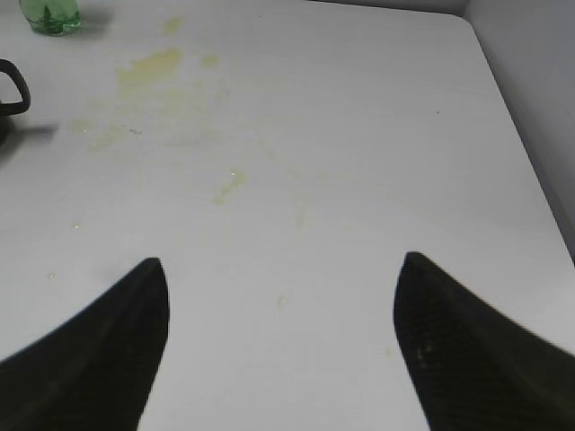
[request] Measured from the camera, is point (514, 19) farther than point (33, 277)? (yes/no)
[reply] Yes
[request] What's the z-distance of point (73, 266) from the camera, in centimeters? Round it.
[reply] Around 34 cm
[request] Under 27 cm from the camera, point (96, 235)? (yes/no)
[reply] No
[request] In this picture, how far from the camera is point (498, 242), in centimeters? Round it.
[reply] Around 39 cm
